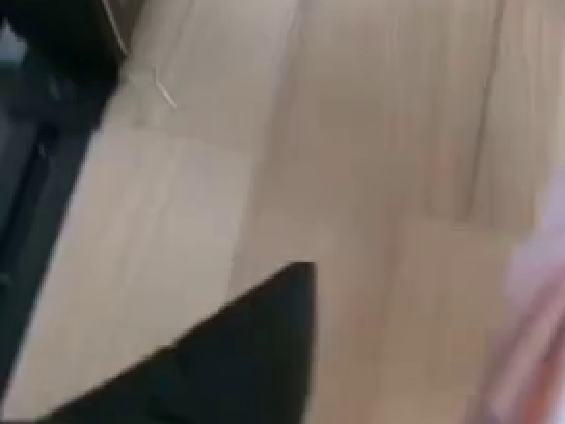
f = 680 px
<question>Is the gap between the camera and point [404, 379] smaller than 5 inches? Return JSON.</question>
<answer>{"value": false}</answer>
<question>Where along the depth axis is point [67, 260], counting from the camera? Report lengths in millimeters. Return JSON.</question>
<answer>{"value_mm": 178}</answer>
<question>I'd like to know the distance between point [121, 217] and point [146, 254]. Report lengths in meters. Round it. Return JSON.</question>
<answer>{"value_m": 0.01}</answer>
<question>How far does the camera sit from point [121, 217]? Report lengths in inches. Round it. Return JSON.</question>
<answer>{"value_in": 7}</answer>
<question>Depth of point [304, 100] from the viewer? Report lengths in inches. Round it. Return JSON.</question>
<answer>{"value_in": 8}</answer>
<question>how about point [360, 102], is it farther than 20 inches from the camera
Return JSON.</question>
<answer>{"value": false}</answer>
